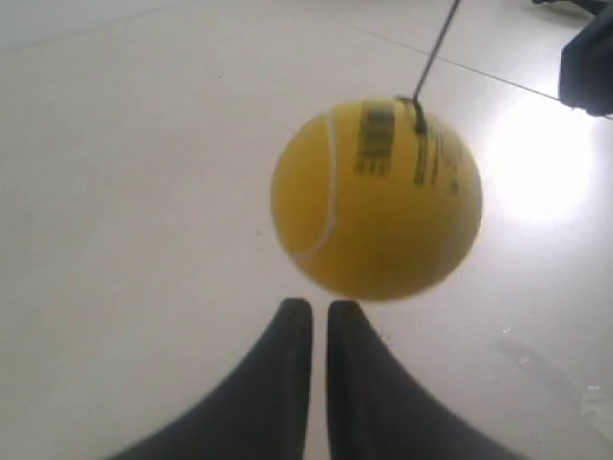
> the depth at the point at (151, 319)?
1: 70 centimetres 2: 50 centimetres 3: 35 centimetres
3
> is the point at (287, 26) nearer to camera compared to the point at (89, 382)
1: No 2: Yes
1
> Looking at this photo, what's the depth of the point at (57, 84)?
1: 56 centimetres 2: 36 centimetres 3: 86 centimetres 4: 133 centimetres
1
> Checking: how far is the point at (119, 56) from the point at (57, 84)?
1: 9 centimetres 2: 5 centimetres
1
